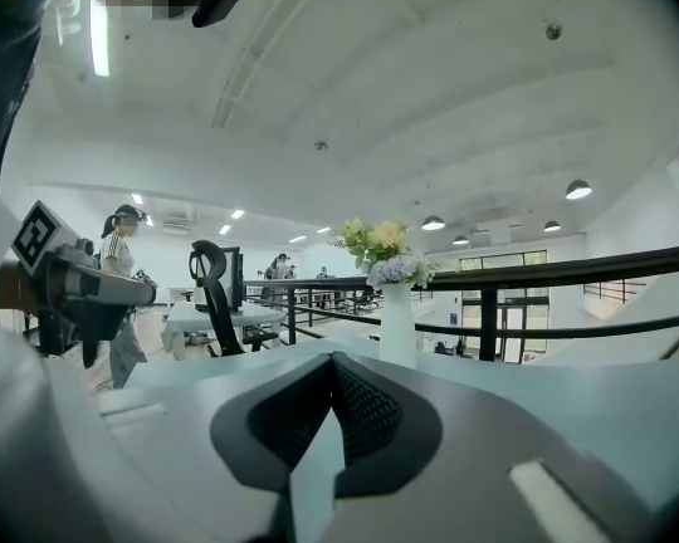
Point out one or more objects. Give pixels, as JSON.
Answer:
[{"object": "dark railing", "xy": [561, 278]}]

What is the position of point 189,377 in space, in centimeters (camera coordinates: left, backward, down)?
(38.0, -37.5, 27.6)

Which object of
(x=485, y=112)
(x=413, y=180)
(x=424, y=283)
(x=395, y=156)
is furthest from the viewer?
(x=413, y=180)

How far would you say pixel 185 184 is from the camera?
2127 millimetres

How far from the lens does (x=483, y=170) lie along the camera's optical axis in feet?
11.202

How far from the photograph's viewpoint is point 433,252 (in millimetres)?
6611

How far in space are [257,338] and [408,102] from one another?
3.566 m

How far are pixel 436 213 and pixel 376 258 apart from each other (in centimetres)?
566.9

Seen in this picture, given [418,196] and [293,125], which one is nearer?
[293,125]

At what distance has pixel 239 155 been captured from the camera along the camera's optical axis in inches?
101.04

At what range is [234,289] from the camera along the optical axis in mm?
1237

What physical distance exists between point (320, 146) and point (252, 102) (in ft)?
4.091

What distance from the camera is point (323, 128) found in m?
2.769

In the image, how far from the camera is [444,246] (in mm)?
6183

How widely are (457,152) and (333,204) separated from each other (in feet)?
9.258

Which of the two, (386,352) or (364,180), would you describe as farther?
(364,180)

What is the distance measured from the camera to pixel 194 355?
6.712 feet

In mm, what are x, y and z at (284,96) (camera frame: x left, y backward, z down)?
(773, -2041, -2488)
